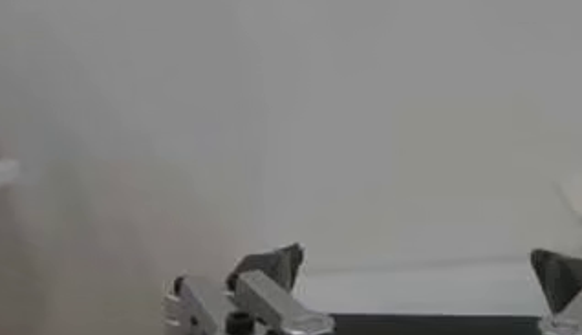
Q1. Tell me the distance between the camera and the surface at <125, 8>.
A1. Roughly 74.4 cm.

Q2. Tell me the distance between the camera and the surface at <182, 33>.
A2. Roughly 73.1 cm.

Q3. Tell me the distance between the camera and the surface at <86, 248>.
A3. Roughly 86.9 cm.

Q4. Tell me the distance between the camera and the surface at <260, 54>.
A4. Roughly 70.8 cm.

